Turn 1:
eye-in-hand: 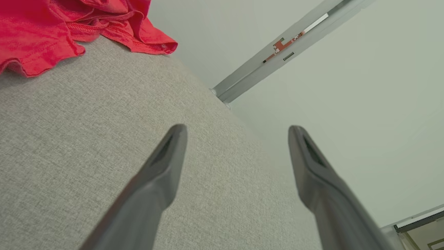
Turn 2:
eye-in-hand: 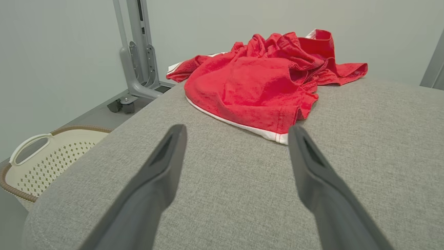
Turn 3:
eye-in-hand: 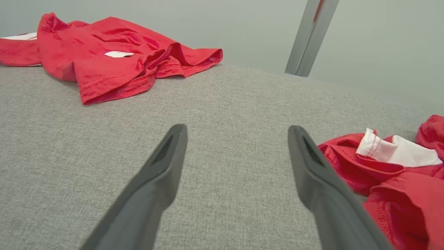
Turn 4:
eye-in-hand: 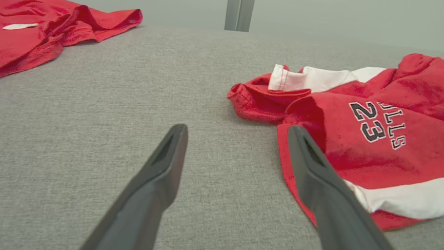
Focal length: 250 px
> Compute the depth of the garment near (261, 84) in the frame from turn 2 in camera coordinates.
0.351 meters
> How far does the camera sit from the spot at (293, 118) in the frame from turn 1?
0.828 meters
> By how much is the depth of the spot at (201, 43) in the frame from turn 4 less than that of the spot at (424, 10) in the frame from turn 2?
0.236 meters
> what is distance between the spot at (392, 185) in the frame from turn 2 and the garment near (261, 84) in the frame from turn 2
0.197 meters
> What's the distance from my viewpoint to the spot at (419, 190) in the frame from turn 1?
0.988 meters
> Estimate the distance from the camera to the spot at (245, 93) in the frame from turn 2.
0.350 meters
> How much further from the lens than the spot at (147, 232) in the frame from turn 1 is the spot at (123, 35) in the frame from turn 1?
0.242 meters
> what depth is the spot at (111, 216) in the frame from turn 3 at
0.066 meters
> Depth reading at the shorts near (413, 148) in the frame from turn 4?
0.223 meters
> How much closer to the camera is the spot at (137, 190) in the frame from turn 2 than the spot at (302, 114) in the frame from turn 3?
0.245 meters
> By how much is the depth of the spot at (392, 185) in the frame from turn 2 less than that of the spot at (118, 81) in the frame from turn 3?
0.047 meters
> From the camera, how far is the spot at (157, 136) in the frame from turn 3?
0.248 meters
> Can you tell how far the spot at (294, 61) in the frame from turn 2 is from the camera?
0.387 meters
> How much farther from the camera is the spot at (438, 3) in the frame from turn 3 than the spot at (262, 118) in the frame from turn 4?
0.357 meters
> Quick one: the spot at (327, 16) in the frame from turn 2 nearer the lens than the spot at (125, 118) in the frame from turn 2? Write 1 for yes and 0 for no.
1
